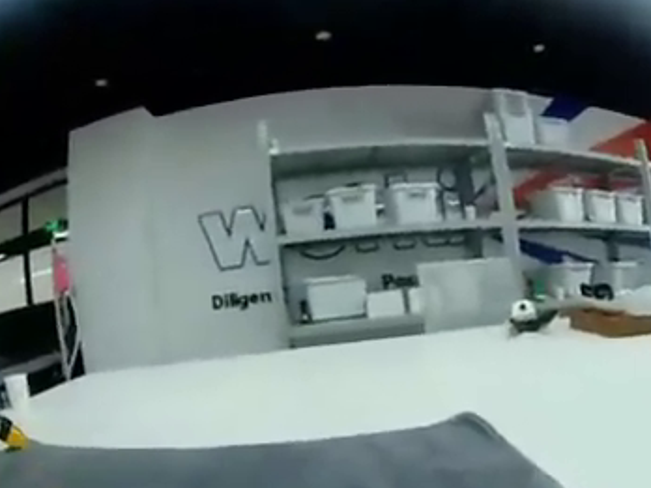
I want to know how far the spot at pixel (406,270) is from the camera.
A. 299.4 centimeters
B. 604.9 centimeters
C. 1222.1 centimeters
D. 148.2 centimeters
A.
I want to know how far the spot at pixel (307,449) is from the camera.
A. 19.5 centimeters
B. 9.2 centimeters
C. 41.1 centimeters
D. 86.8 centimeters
C.
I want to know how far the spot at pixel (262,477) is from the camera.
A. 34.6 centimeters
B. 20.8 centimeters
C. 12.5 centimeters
A.
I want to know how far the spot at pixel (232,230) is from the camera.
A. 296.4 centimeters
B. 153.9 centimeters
A.
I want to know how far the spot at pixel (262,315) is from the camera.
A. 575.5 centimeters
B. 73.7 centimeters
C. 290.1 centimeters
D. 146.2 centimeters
C.
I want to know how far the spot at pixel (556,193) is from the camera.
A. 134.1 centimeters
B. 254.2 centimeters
B.
